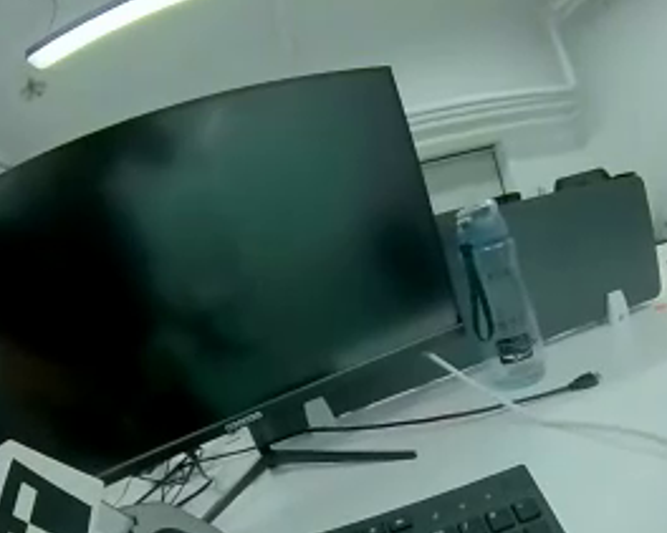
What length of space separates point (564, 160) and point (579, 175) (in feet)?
6.36

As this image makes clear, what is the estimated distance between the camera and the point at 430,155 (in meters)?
3.83

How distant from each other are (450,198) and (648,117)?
1.99 metres

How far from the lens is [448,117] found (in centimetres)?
347.6

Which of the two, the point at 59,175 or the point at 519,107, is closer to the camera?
the point at 59,175

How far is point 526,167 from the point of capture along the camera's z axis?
12.389ft

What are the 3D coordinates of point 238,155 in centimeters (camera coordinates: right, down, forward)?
(-10.3, -12.3, 43.1)

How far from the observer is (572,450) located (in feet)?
0.95

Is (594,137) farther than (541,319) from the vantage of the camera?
Yes

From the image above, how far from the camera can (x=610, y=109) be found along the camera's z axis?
3152mm

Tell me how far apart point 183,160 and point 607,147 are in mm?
4185

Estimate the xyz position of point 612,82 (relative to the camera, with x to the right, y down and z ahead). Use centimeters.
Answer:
(242.7, -186.8, 301.7)

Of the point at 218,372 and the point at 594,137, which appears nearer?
the point at 218,372

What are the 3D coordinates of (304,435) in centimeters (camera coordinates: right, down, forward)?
(-4.9, 25.2, 53.9)

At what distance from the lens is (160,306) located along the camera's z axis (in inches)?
15.59

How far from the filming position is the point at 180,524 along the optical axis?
21.8 cm

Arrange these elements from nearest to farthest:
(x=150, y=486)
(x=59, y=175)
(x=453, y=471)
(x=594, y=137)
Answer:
(x=453, y=471)
(x=59, y=175)
(x=150, y=486)
(x=594, y=137)

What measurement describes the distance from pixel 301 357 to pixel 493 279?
0.27 meters

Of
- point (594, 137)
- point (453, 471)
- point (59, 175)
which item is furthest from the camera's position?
point (594, 137)

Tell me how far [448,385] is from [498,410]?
0.460 feet

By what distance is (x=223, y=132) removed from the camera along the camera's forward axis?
1.407 ft

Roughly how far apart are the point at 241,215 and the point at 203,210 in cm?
4.0

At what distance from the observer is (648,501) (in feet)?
0.62
